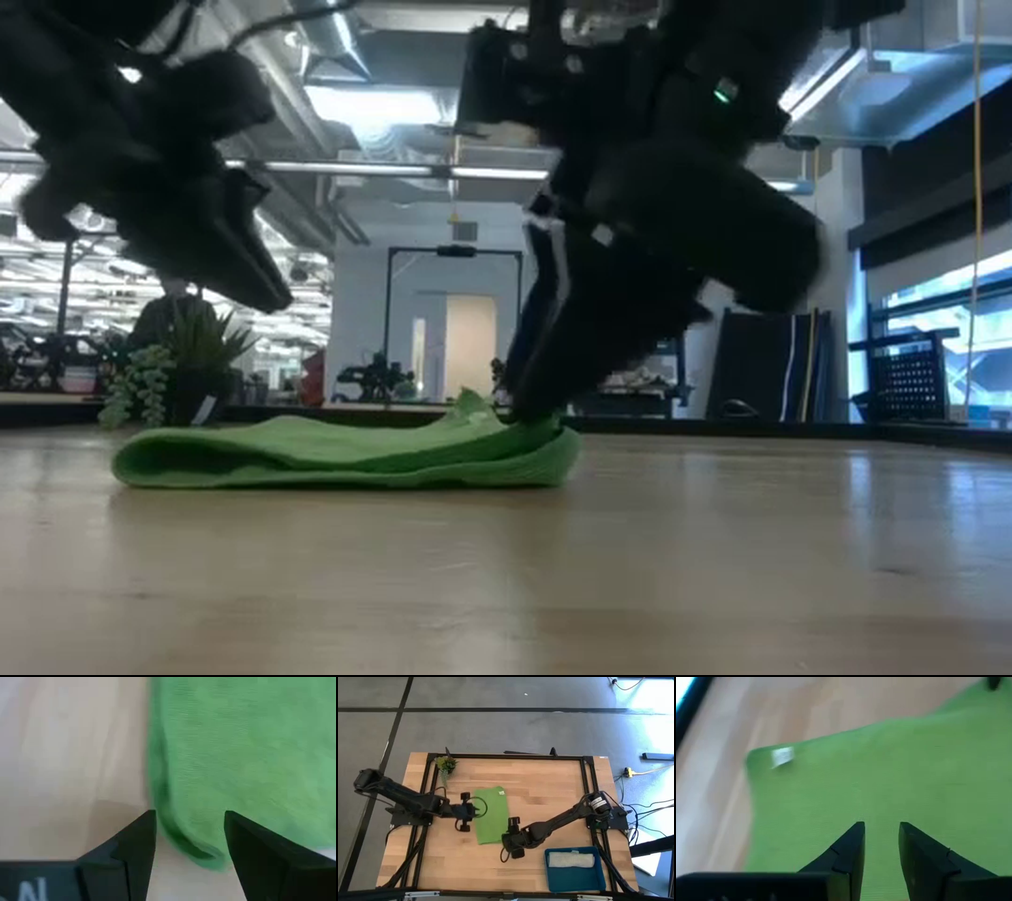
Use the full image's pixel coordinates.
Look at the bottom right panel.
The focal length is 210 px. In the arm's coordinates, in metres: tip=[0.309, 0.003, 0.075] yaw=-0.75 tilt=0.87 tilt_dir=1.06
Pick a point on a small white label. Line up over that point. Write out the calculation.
Small white label: at (781, 756)
Where the gripper would land: (901, 864)
Gap right in the image ≈ -0.144 m
Gap up in the image ≈ 0.143 m
Image right, in the arm's axes = (cos(yaw), sin(yaw)) = (cos(-0.75), sin(-0.75)) = (0.732, -0.682)
Image up, in the arm's axes = (-sin(yaw), cos(yaw)) = (0.682, 0.732)
Move = gap right * image right + gap up * image up = -0.144 * (0.732, -0.682) + 0.143 * (0.682, 0.732) = (-0.008, 0.203) m
Goal = tip + move = (0.309, 0.003) + (-0.008, 0.203) = (0.301, 0.206) m
Length of the move = sqrt((-0.008)^2 + 0.203^2) = 0.203 m
Already lined up (within 0.02 m)? 0.203 >= 0.02, so no
